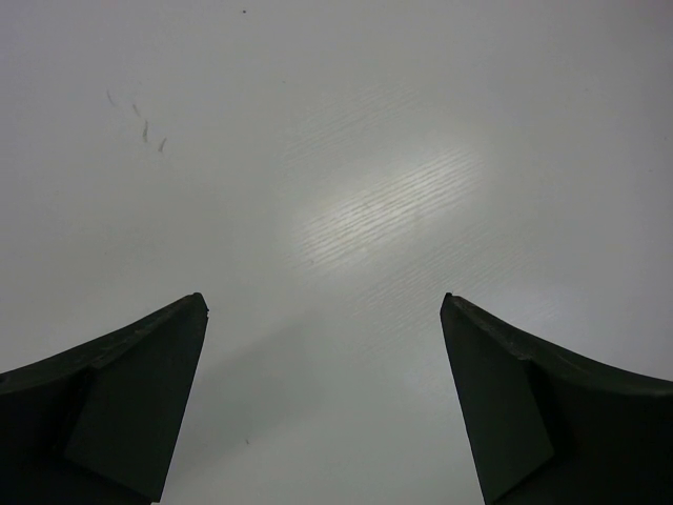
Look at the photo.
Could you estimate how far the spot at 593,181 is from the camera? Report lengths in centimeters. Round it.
The camera is 41 cm from the spot at 593,181.

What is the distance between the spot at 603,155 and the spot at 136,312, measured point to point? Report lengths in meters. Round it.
Looks like 0.47 m.

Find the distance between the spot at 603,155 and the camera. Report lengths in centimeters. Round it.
42 cm.

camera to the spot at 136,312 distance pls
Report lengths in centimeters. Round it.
I'd say 34 cm.

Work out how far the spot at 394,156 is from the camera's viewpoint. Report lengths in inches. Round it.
The depth is 15 in.

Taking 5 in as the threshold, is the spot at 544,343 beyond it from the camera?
No.

